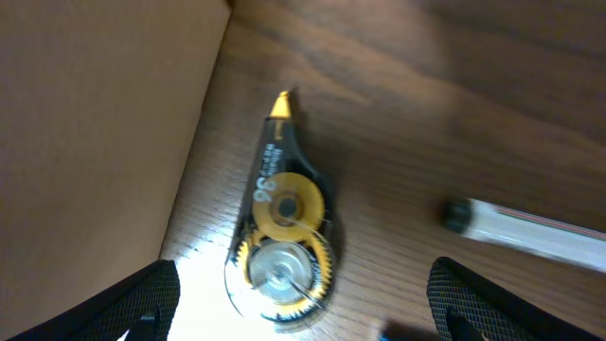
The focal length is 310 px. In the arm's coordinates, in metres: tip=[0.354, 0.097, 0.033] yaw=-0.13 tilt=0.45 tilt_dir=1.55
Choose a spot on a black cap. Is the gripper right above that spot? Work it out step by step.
Black cap: pixel (458, 216)
Where the gripper would land: (304, 254)
Error right in the picture ~ 0.063 m
Error up in the picture ~ 0.016 m
Picture right, in the arm's axes = (cos(yaw), sin(yaw)) = (cos(-0.13), sin(-0.13)) = (0.992, -0.130)
Picture up, in the arm's axes = (-sin(yaw), cos(yaw)) = (0.130, 0.992)
Move = error right * picture right + error up * picture up = 0.063 * (0.992, -0.130) + 0.016 * (0.130, 0.992) = (0.065, 0.008) m
Target = tip + move = (0.354, 0.097) + (0.065, 0.008) = (0.419, 0.105) m
Length of the move = sqrt(0.065**2 + 0.008**2) = 0.065 m
Lined up (within 0.02 m)? 0.065 >= 0.02, so no
